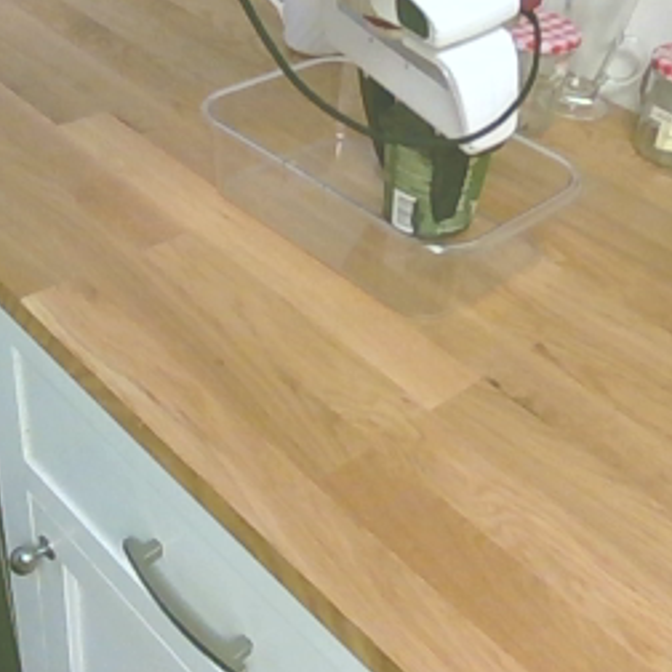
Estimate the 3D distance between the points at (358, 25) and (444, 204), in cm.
14.4
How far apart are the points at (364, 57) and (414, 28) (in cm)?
12.0
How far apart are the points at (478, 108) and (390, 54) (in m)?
0.10
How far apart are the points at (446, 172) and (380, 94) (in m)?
0.09
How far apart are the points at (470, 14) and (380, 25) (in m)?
0.08
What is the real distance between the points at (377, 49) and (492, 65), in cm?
11.6
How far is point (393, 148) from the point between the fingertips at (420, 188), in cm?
3.9
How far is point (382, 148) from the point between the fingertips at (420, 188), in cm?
4.3
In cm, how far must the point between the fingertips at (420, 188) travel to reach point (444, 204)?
4.6
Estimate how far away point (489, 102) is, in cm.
65.4
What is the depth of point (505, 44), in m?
0.65
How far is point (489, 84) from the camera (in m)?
0.65
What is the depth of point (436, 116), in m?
0.70
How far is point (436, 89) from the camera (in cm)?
68.2
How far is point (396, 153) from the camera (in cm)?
82.5
